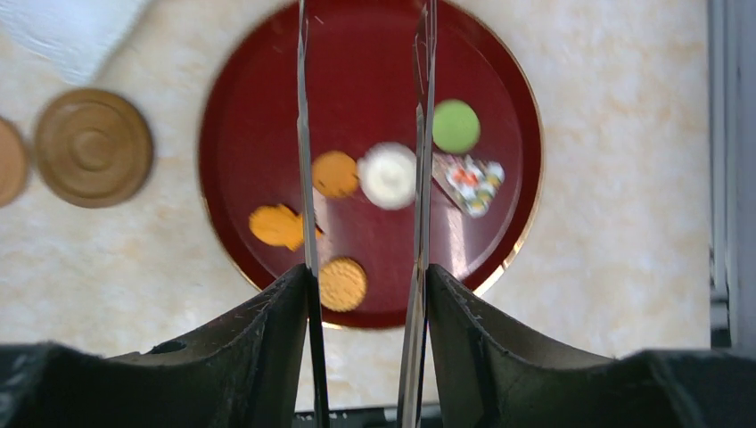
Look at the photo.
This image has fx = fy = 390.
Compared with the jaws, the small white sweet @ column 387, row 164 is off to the right.
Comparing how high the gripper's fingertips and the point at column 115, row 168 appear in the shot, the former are lower.
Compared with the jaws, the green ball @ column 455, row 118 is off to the right.
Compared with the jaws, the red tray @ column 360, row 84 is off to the left.
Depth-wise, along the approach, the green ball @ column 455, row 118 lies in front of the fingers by 20.8 cm.
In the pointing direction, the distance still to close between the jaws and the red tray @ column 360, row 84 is 23.8 cm.
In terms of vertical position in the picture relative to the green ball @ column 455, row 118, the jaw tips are further down.
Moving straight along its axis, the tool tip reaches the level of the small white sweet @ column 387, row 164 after 16.6 cm.
